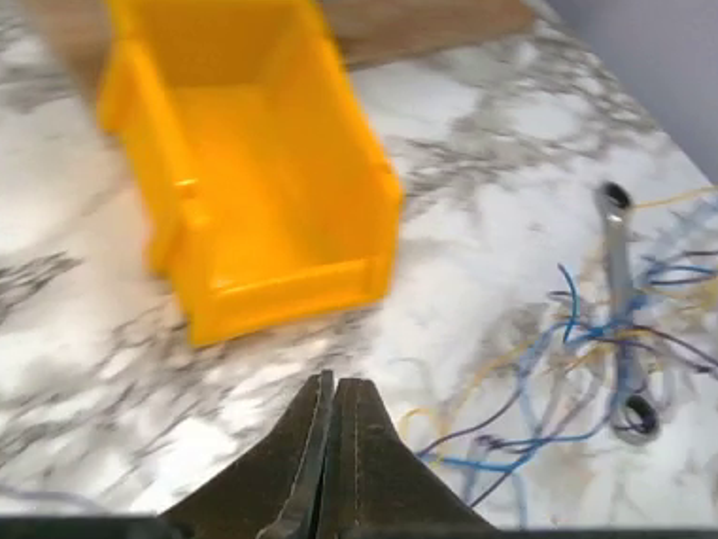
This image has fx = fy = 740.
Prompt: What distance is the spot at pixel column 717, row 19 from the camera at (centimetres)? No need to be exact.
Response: 67 cm

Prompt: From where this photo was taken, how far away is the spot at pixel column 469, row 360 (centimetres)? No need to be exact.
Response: 46 cm

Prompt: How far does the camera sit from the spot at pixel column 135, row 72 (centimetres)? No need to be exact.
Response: 36 cm

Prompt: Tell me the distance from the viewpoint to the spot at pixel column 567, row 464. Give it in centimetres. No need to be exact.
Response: 45 cm

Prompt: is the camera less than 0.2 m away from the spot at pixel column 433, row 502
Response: Yes

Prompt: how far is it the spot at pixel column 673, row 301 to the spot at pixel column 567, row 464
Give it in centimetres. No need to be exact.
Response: 20 cm

